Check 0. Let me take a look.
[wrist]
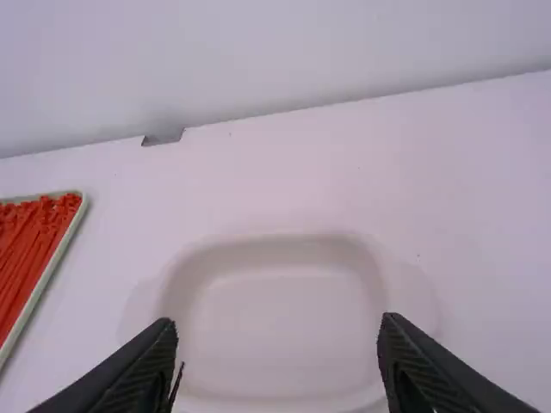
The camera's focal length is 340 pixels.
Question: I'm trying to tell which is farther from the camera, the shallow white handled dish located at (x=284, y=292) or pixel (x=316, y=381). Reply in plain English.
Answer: The shallow white handled dish located at (x=284, y=292) is further.

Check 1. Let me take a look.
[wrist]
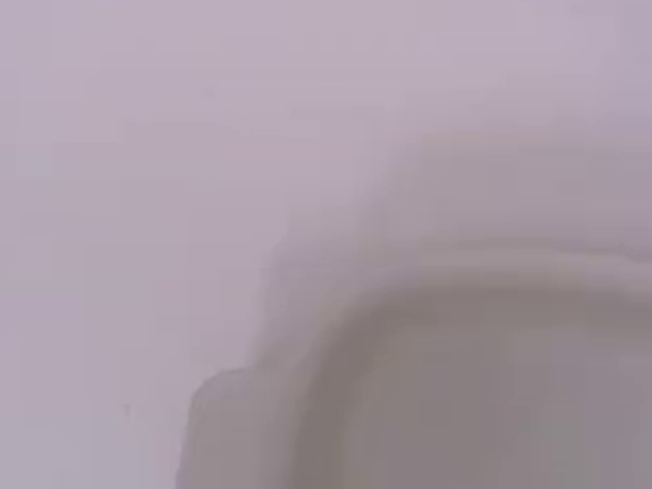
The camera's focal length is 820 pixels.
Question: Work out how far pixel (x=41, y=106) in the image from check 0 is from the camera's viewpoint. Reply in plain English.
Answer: Roughly 52.1cm.

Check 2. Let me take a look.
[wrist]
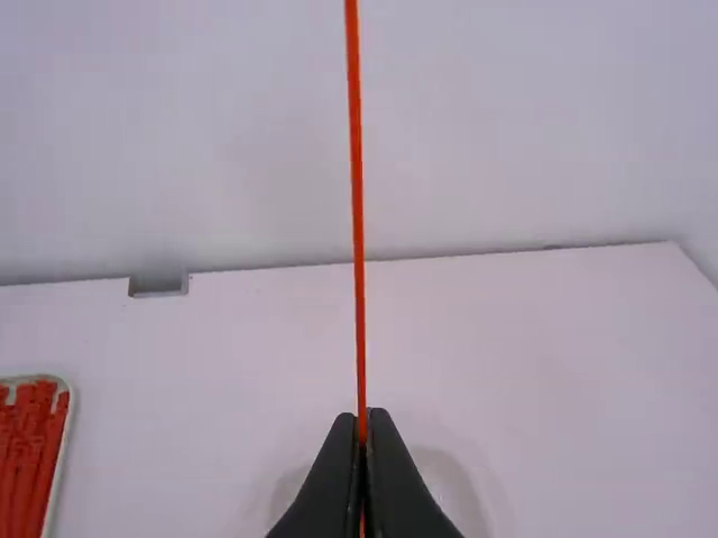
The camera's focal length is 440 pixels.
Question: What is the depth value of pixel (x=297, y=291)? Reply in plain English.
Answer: Depth: 54.3cm.

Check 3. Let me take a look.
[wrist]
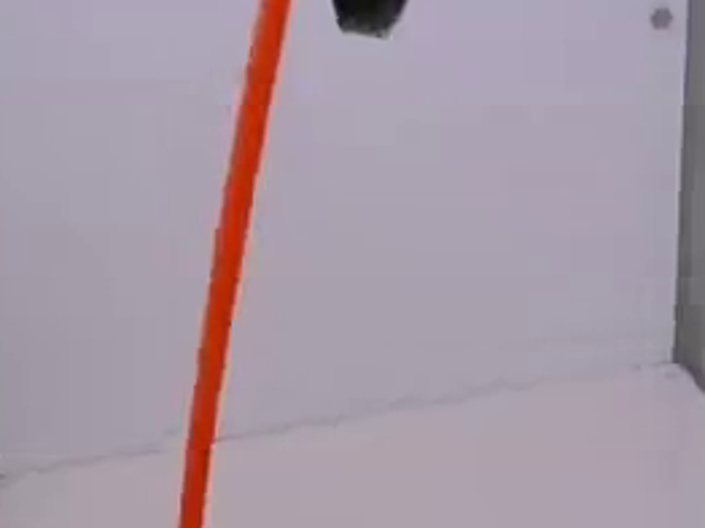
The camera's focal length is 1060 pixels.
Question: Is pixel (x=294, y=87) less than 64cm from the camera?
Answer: Nope.

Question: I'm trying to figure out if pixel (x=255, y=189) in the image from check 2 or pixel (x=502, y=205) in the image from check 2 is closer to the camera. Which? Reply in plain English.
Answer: The nearer one is pixel (x=255, y=189) in the image from check 2.

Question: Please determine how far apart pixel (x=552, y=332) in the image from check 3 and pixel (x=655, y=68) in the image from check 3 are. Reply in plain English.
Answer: My estimate is 23.0cm.

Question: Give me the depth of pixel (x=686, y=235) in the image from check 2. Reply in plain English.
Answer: Pixel (x=686, y=235) in the image from check 2 sits about 73.4cm away.

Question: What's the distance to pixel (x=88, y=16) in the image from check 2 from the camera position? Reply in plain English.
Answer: Approximately 33.1cm.

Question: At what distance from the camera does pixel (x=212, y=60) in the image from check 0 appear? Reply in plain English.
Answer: Pixel (x=212, y=60) in the image from check 0 sits about 46.1cm away.

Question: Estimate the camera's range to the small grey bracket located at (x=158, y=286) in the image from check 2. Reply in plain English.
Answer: Roughly 52.2cm.

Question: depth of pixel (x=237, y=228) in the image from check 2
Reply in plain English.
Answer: Roughly 52.1cm.

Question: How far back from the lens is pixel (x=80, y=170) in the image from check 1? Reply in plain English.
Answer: About 27.8cm.

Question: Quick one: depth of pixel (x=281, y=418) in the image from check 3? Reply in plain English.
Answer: It's 93.8cm away.

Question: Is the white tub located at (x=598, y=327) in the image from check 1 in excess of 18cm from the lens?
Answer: Yep.

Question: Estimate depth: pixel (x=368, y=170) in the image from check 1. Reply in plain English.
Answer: That's 27.3cm.

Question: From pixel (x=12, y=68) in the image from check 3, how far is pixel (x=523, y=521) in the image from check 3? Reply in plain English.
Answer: The distance is about 51.0cm.

